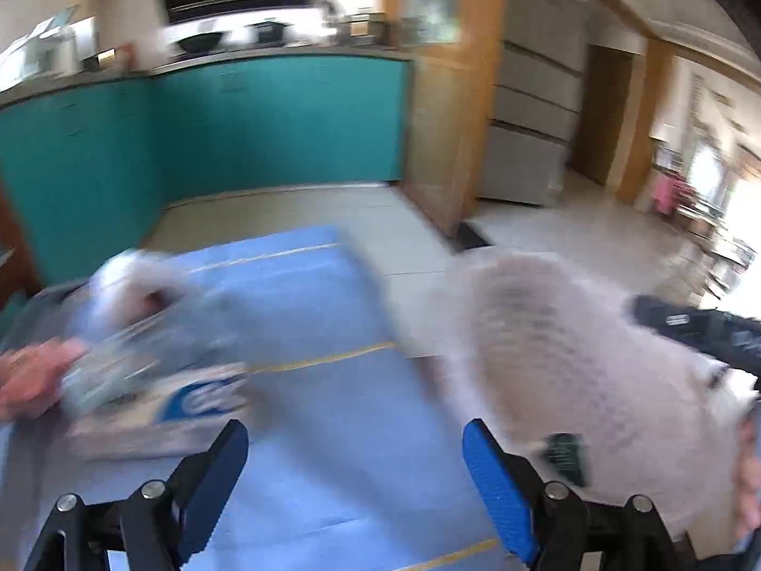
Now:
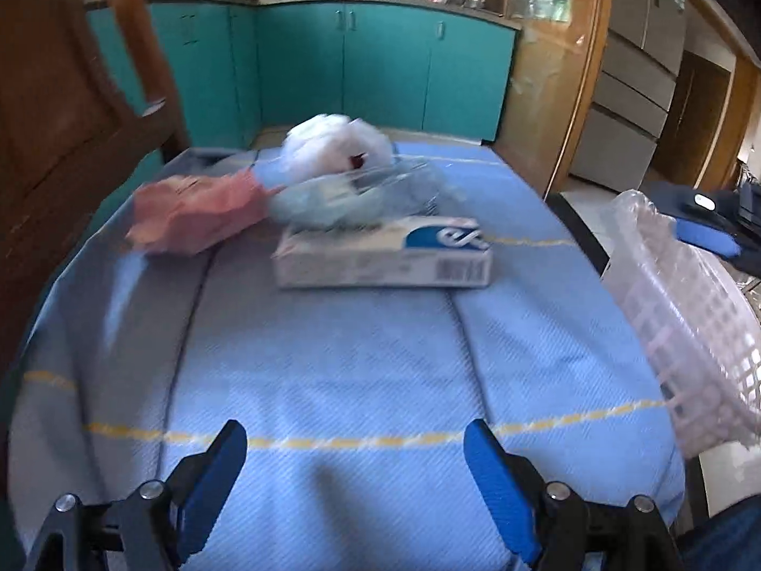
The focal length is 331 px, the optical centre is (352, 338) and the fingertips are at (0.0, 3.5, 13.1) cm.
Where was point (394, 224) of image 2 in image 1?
[156, 390]
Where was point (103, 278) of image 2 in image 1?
out of view
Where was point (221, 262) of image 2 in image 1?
[52, 426]
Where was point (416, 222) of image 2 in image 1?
[176, 383]
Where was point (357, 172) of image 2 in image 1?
[133, 328]
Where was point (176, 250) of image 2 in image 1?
[24, 415]
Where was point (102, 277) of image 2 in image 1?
out of view
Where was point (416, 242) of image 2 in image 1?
[165, 412]
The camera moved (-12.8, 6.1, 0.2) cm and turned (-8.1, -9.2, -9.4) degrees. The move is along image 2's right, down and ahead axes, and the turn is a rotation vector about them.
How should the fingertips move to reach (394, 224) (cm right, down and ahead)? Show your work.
In image 1: (156, 390)
Lens distortion: too large to triangulate
Depth ≈ 20.7 cm
Right of the camera ≈ 2.7 cm
Down from the camera ≈ -7.4 cm
Offset = (right, down, depth) - fingertips = (2.7, -7.4, 20.7) - (0.0, 3.5, 13.1) = (2.7, -10.9, 7.6) cm
Would the fingertips close on that exact spot? no
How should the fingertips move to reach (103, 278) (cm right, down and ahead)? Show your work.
In image 1: out of view, so can't triangulate
Depth ≈ 20.8 cm
Right of the camera ≈ -20.1 cm
Down from the camera ≈ -4.8 cm
Offset = (right, down, depth) - fingertips = (-20.1, -4.8, 20.8) - (0.0, 3.5, 13.1) = (-20.1, -8.3, 7.7) cm
Would the fingertips close on that exact spot? no
